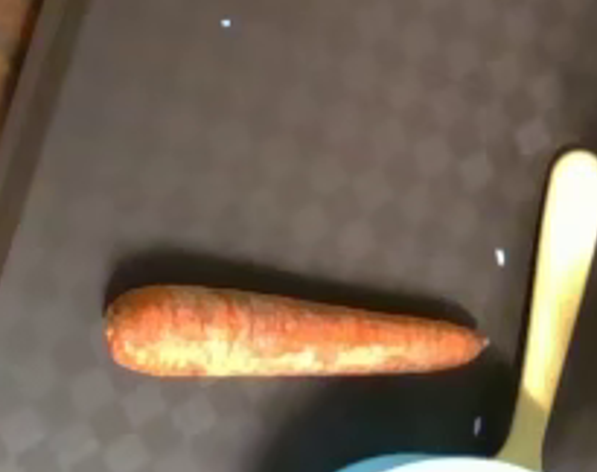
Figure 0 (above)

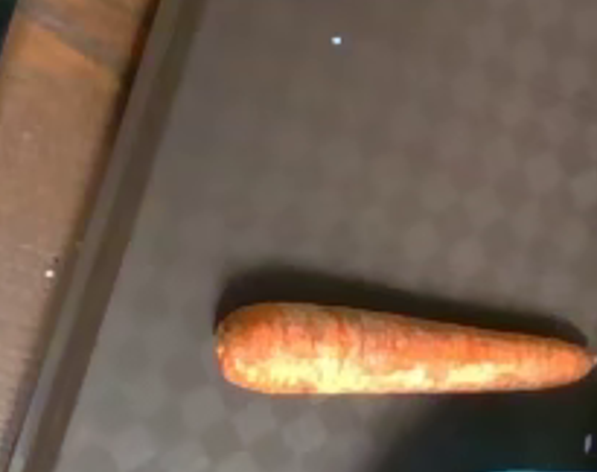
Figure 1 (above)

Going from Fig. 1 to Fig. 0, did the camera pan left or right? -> right
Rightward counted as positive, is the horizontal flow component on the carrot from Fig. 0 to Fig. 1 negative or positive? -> positive
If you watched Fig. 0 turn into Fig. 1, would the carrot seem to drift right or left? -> right
